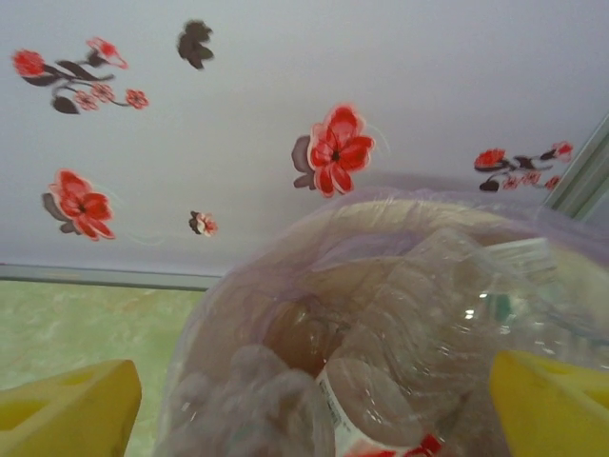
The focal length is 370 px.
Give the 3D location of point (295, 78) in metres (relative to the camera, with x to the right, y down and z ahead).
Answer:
(-0.011, -0.143, 0.352)

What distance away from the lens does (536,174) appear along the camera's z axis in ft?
1.397

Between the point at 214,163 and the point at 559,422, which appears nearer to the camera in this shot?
the point at 559,422

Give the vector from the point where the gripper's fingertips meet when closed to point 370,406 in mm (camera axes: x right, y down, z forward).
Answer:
(32, 56, 100)

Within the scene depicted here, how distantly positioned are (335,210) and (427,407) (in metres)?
0.124

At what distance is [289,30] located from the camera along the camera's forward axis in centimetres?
32.2

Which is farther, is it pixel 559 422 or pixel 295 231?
pixel 295 231

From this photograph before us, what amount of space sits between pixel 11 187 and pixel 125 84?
0.747 feet

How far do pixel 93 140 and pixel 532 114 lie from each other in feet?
1.526

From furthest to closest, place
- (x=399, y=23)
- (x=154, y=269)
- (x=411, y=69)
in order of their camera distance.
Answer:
(x=154, y=269) > (x=411, y=69) > (x=399, y=23)

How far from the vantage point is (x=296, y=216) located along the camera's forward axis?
479mm

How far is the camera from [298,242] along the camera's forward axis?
22.4 cm

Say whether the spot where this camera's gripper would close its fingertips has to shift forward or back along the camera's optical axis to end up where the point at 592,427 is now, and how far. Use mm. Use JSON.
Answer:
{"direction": "back", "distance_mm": 32}

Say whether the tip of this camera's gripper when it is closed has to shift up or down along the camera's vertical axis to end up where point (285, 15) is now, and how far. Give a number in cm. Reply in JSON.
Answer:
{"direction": "up", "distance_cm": 21.8}

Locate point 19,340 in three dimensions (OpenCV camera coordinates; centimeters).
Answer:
(-36.3, 14.0, 46.3)

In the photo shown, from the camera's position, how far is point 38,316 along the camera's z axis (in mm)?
487

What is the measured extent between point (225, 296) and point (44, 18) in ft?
1.048

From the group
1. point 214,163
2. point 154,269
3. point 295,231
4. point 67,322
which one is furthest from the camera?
point 154,269

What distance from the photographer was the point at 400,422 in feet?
0.632

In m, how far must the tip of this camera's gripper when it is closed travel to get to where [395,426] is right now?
0.126

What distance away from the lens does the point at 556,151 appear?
403 mm

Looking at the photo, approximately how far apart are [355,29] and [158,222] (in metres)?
0.338

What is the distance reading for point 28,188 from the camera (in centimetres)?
45.4

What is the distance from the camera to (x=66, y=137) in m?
0.403

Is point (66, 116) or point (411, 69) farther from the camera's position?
point (66, 116)

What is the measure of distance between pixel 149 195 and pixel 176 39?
19.9cm

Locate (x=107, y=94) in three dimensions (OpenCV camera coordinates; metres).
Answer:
(-0.200, -0.134, 0.367)
